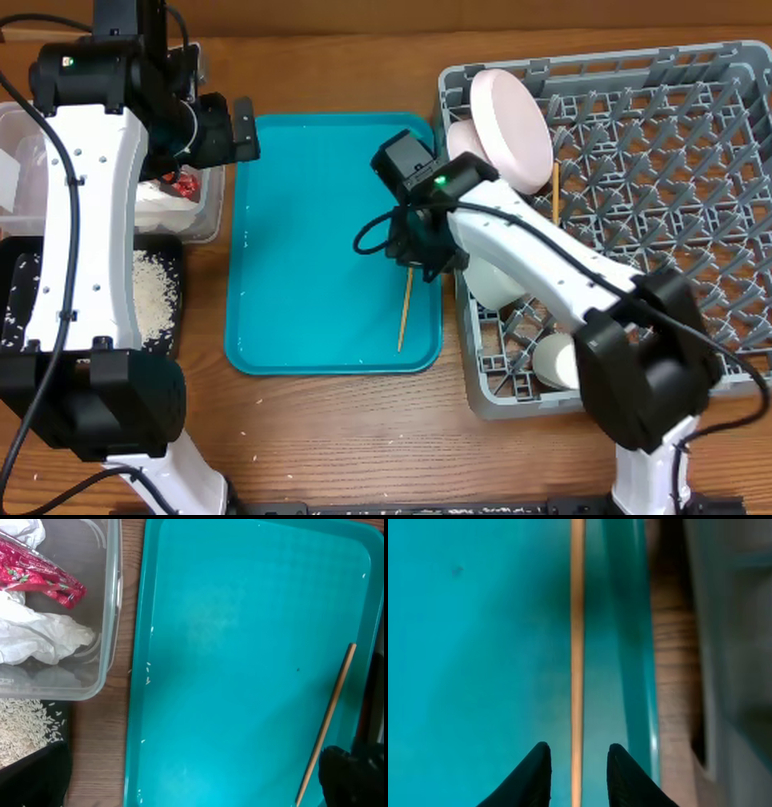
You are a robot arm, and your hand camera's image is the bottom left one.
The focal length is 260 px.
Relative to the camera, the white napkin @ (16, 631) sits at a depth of 24.4cm.
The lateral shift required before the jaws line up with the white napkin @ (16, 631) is 17.1cm to the left.
